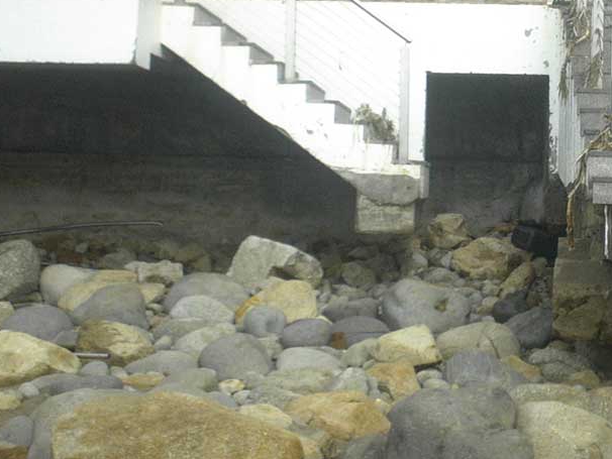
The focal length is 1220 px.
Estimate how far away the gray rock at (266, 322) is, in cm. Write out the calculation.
Endpoints: (240, 322), (287, 322)
Actual size: about 32.0 cm
Size in the image = 287 - 240 = 47 px
Distance = focal length * actual size / size in the image = 1220 * 32.0 / 47 = 830.6 cm
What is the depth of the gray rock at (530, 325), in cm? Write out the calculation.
Endpoints: (506, 326), (553, 326)
Actual size: about 31.4 cm
Size in the image = 553 - 506 = 47 px
Distance = focal length * actual size / size in the image = 1220 * 31.4 / 47 = 815.1 cm
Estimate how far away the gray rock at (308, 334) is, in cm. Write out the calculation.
Endpoints: (279, 335), (332, 333)
Actual size: about 35.4 cm
Size in the image = sqrt((332 - 279)^2 + (335 - 333)^2) = 53 px
Distance = focal length * actual size / size in the image = 1220 * 35.4 / 53 = 814.9 cm
